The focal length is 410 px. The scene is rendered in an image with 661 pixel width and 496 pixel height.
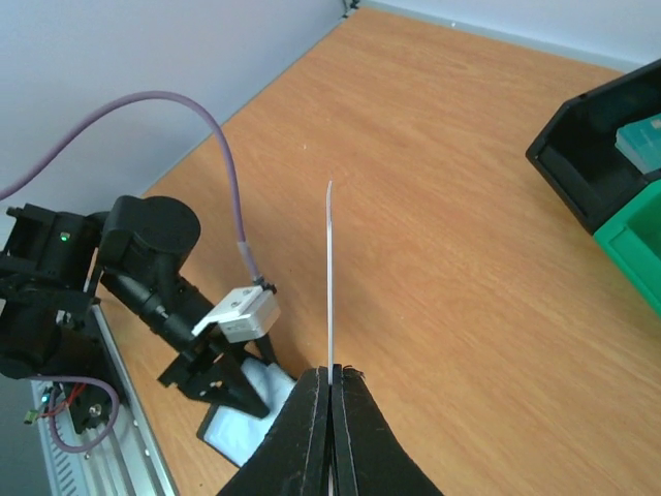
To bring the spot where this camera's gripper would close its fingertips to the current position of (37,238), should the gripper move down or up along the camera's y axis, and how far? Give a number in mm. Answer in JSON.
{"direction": "up", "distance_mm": 40}

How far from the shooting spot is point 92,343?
0.54 metres

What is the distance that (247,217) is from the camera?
0.59 metres

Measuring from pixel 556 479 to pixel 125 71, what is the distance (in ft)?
2.56

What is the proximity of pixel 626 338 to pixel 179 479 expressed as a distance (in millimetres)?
452

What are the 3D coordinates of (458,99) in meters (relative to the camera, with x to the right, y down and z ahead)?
(0.182, -0.203, 0.565)

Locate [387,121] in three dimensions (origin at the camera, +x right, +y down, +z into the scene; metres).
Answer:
(0.088, -0.180, 0.592)

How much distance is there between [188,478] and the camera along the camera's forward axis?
1.378 feet

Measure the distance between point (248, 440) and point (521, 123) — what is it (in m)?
0.48

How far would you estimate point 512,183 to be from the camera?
18.28 inches

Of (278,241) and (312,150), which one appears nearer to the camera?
(278,241)

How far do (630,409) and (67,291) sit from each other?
46.8cm

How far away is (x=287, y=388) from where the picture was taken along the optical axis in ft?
1.33

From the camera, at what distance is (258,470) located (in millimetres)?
55

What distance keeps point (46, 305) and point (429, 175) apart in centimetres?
42.9

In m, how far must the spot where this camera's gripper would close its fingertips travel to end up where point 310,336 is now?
0.37

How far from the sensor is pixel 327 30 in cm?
84.3

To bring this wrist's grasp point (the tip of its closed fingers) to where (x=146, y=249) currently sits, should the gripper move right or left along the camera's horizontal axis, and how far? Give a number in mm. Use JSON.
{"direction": "left", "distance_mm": 148}

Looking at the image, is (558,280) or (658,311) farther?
(558,280)

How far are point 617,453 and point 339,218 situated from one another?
0.36 metres

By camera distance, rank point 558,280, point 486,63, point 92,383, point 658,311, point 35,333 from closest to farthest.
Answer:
point 658,311
point 558,280
point 35,333
point 92,383
point 486,63

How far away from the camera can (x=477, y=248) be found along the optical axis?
43.9 centimetres

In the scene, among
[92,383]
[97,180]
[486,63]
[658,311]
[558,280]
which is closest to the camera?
[658,311]

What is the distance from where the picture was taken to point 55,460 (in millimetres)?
488

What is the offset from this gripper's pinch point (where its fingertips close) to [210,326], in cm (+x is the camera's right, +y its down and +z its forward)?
(-10.6, 3.9, 26.9)

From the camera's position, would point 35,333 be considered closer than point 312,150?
Yes

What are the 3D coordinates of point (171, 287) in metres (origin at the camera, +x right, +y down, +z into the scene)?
(-0.139, 0.038, 0.363)
